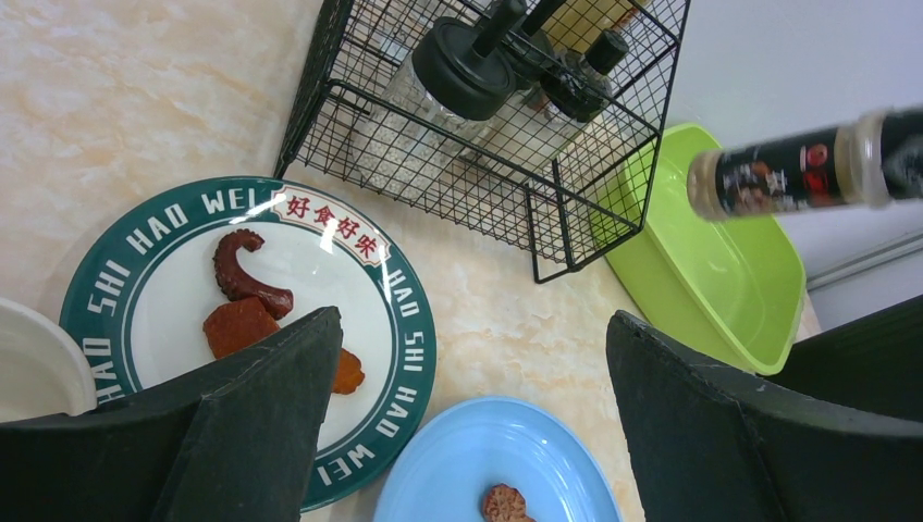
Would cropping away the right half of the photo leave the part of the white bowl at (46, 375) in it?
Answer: Yes.
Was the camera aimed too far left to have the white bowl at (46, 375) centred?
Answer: No.
